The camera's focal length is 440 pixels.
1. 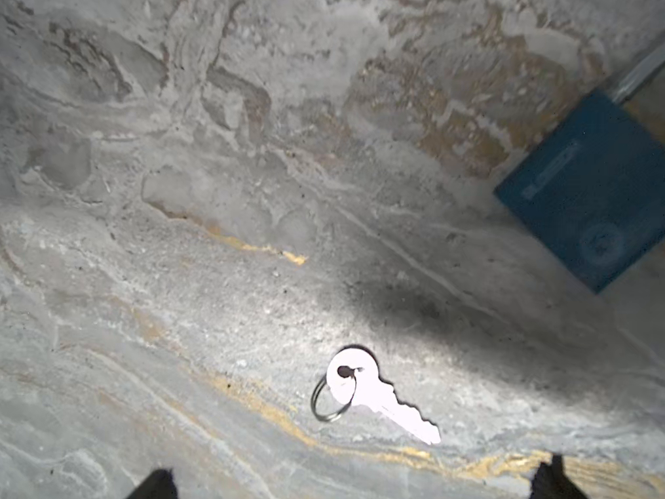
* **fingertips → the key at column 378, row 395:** 2 in
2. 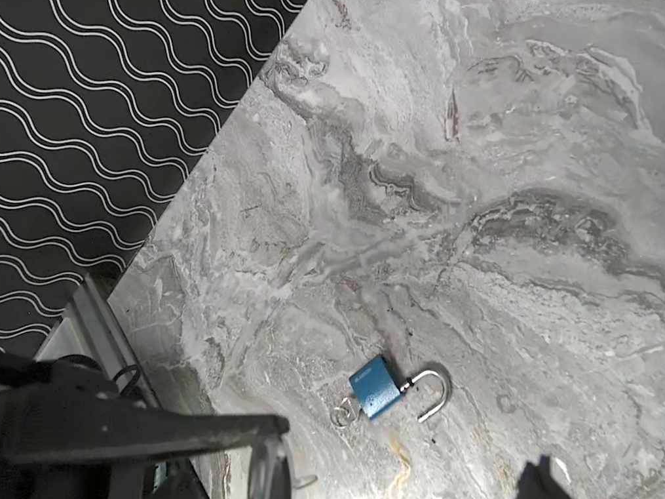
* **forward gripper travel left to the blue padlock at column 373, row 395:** 8 in
